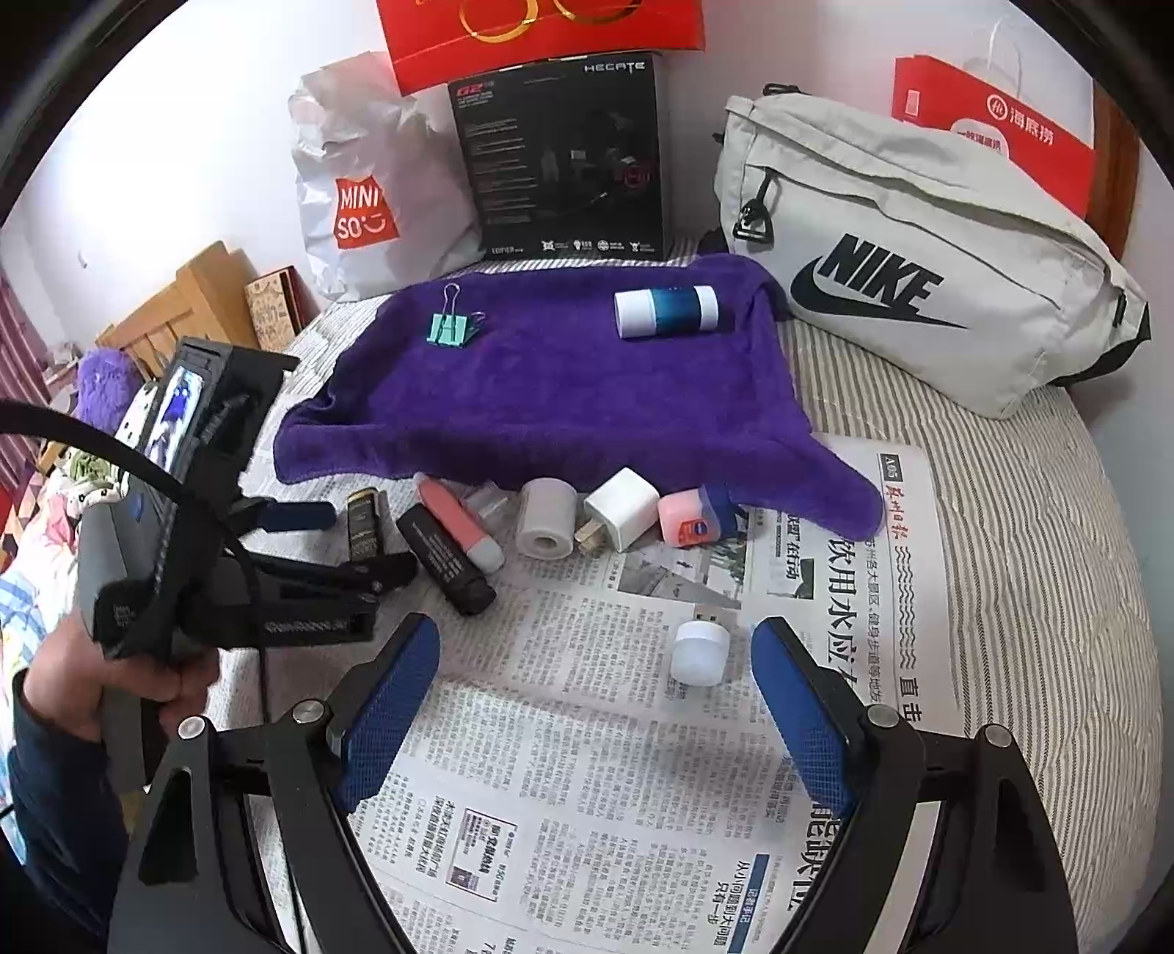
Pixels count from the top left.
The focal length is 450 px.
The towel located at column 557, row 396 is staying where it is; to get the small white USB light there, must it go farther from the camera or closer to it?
Farther.
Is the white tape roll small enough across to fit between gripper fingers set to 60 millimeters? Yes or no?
Yes.
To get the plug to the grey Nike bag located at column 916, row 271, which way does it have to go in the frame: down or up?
Up.
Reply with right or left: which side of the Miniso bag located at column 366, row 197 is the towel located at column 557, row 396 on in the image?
Right.
